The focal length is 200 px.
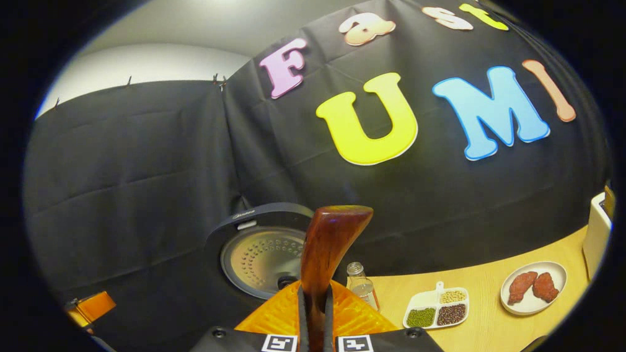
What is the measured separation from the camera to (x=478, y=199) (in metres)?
0.466

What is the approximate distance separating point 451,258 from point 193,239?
1.027m

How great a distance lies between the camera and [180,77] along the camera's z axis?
1368mm

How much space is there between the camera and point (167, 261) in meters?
0.573

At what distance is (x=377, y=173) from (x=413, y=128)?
0.696 ft

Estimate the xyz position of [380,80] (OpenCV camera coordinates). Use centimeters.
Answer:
(23.5, -39.8, 61.1)

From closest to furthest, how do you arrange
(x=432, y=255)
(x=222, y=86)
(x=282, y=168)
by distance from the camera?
(x=432, y=255), (x=282, y=168), (x=222, y=86)

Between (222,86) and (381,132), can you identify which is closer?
(381,132)

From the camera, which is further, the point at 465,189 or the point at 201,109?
the point at 201,109

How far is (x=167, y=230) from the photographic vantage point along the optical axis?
25.18 inches

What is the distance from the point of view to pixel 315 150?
773mm

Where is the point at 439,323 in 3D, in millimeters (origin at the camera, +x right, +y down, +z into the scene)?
(278, 354, 246)

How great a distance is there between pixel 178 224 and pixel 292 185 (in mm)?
546

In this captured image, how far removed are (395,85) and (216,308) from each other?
1.226 metres

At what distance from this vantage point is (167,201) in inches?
27.46

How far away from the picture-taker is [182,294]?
1.770 ft

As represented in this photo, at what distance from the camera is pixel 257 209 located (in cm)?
27.9

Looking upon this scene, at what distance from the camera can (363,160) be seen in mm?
663

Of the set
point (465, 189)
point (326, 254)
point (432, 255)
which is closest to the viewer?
point (326, 254)

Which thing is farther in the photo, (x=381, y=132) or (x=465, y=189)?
(x=381, y=132)

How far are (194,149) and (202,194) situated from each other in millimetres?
287

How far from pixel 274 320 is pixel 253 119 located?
1.030 m

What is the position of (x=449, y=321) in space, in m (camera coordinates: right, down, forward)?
(0.296, 0.346, 0.232)
